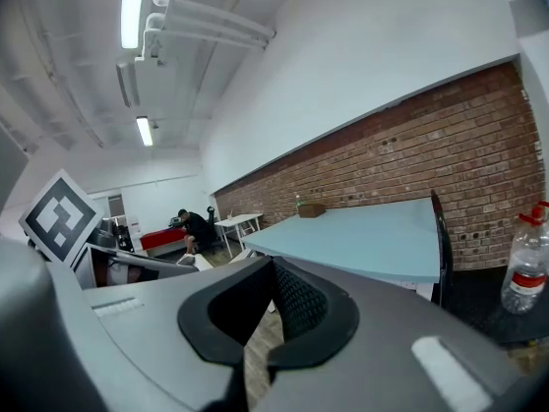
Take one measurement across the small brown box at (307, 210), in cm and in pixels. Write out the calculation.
Actual size ≈ 23.6 cm
Endpoints: (298, 210), (325, 210)
Apparent size = 325 - 298 = 27 px
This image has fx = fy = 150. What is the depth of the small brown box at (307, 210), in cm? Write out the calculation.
Distance from the camera = focal length * actual size / apparent size = 150 * 23.6 / 27 = 131.1 cm
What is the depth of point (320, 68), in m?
1.01
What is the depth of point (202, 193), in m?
4.34
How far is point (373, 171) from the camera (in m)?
1.00
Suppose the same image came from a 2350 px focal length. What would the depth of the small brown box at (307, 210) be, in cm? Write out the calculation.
Distance from the camera = focal length * actual size / apparent size = 2350 * 23.6 / 27 = 2054.1 cm
